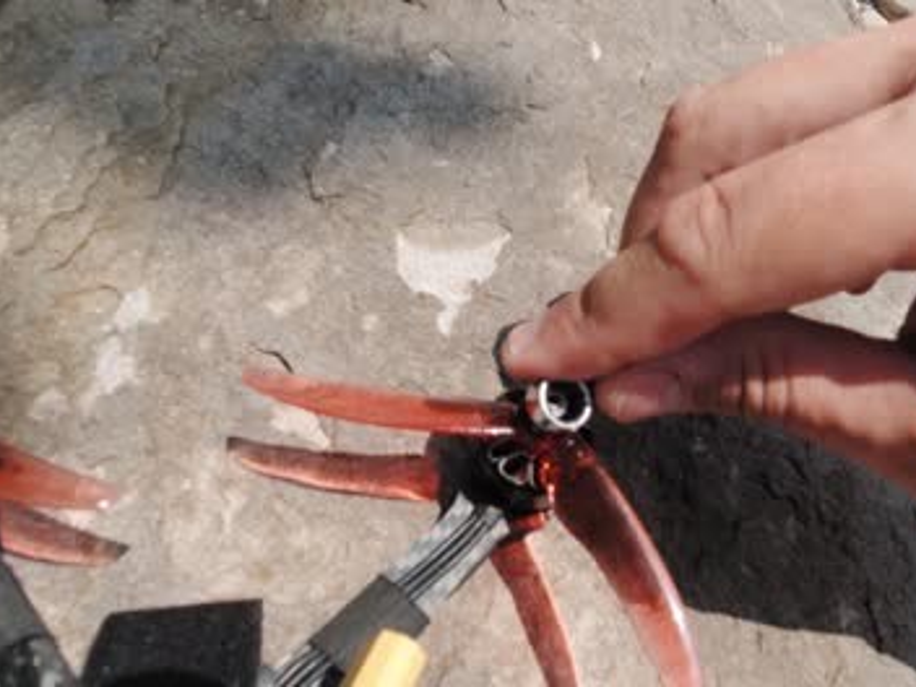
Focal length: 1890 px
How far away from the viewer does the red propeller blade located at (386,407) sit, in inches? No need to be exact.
15 inches

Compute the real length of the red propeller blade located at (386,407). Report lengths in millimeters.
55 millimeters

